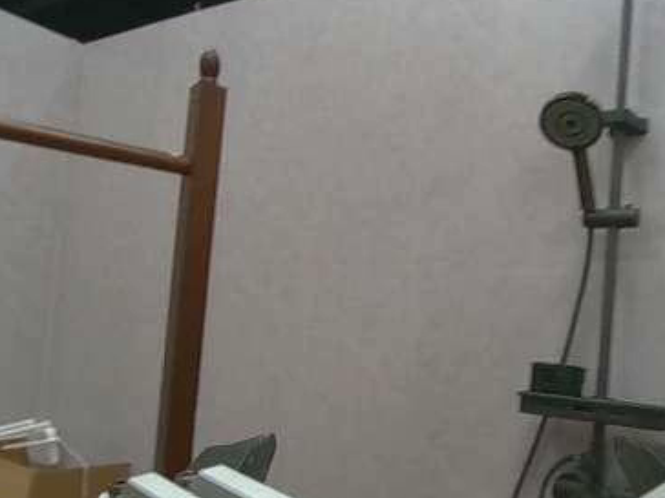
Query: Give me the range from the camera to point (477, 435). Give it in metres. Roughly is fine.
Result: About 1.5 m.
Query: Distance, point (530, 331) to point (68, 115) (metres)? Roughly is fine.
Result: About 2.0 m.
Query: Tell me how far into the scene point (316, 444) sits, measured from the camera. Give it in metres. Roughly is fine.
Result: About 1.8 m.
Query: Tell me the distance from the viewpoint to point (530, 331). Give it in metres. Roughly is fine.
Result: About 1.5 m.
